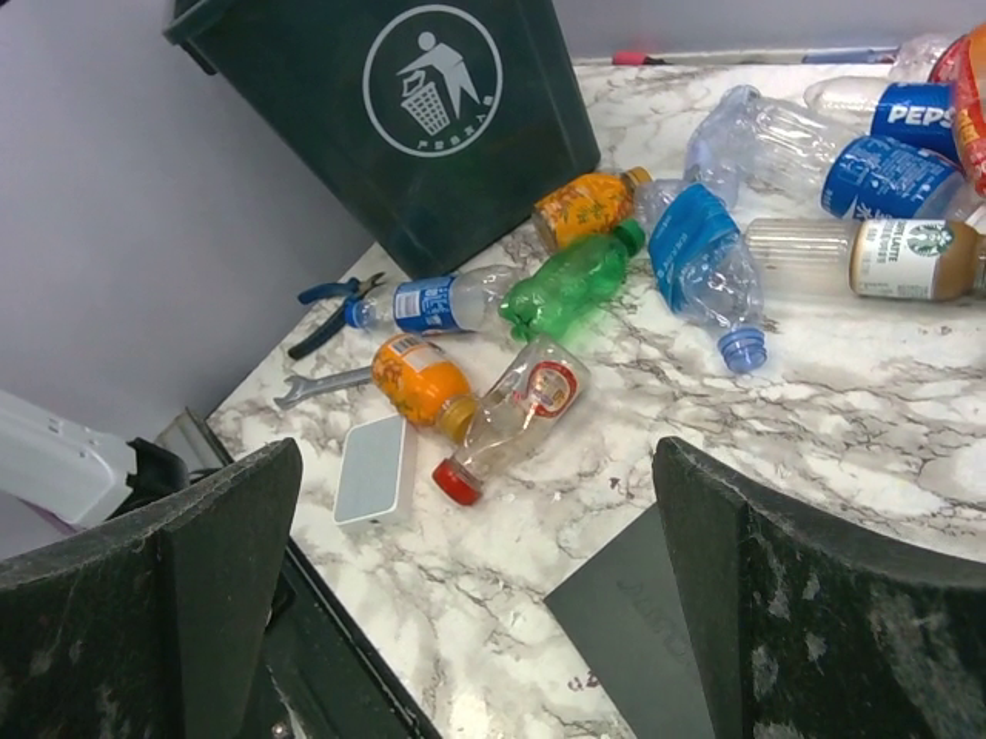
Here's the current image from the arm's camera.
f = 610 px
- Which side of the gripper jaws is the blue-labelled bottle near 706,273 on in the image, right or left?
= right
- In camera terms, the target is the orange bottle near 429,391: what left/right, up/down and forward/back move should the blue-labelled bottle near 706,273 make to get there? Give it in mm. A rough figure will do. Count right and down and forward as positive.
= (-220, +93, +54)
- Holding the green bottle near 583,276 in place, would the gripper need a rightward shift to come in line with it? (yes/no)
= yes
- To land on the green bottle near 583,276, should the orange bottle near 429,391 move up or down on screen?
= up
